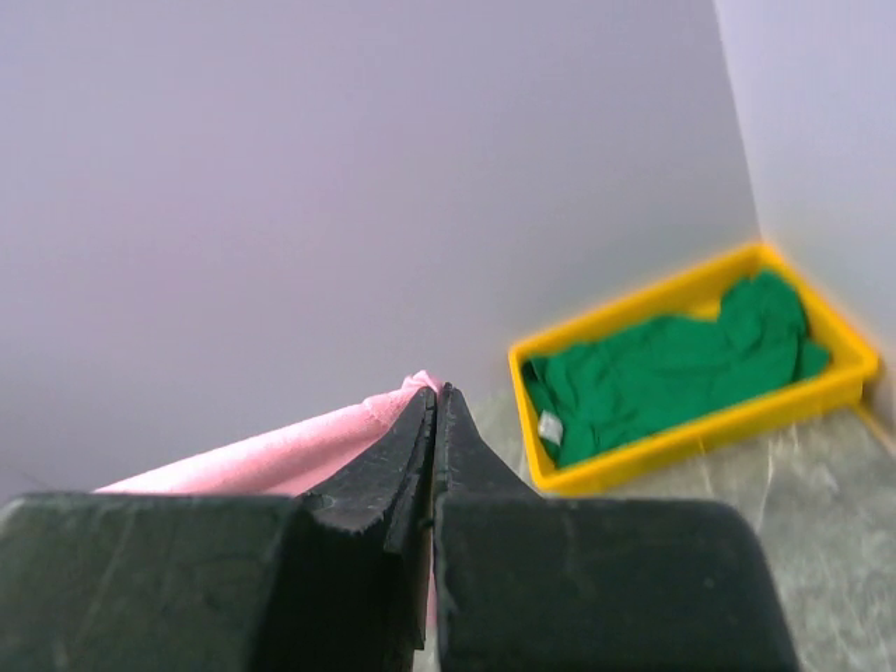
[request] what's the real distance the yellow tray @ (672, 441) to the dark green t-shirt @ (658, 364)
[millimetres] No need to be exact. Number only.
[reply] 162
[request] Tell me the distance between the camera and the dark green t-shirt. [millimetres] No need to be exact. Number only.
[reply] 722
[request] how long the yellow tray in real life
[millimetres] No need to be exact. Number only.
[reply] 377
